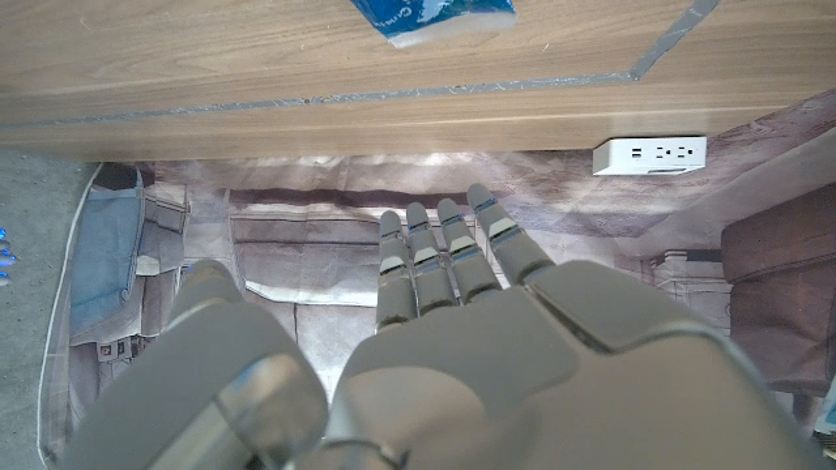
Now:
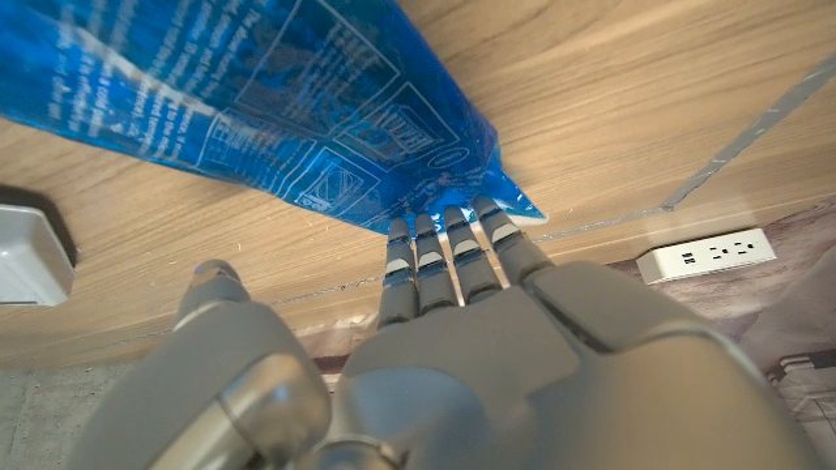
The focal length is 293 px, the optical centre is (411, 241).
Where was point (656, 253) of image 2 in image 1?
[612, 144]
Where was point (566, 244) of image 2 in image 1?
[534, 105]
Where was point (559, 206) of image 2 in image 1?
[536, 36]
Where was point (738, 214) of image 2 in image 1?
[694, 111]
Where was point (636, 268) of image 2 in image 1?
[591, 159]
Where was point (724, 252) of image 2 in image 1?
[667, 153]
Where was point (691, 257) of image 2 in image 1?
[639, 153]
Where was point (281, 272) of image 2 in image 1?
[237, 51]
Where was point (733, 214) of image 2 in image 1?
[690, 109]
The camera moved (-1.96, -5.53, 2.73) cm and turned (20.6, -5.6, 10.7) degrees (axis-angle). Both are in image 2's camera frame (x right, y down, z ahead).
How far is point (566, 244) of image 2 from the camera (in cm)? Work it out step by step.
Match in image 1: (534, 105)
Lens distortion: small, but non-square pixels can throw off triangulation
Depth by eye ≈ 36.7 cm
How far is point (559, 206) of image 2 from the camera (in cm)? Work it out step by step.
Match in image 1: (536, 36)
Lens distortion: small, but non-square pixels can throw off triangulation
Depth by eye ≈ 25.0 cm
